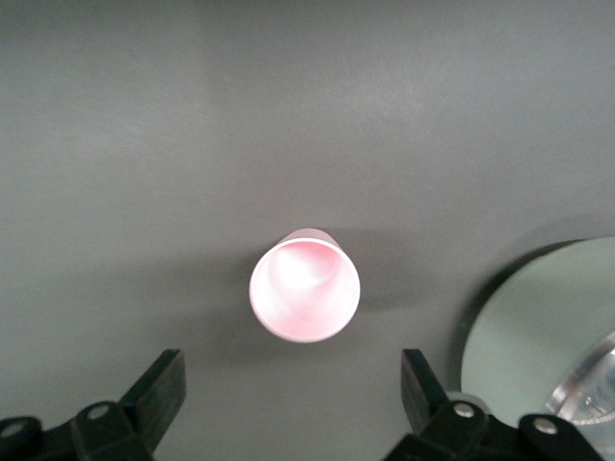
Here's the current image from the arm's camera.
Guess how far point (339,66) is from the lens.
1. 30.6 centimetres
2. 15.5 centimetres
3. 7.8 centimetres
1

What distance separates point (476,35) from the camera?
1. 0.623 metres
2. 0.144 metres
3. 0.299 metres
3

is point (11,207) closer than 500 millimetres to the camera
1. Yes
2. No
1

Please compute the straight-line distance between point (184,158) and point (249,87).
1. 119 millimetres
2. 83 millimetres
2

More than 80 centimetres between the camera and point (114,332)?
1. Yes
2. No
2

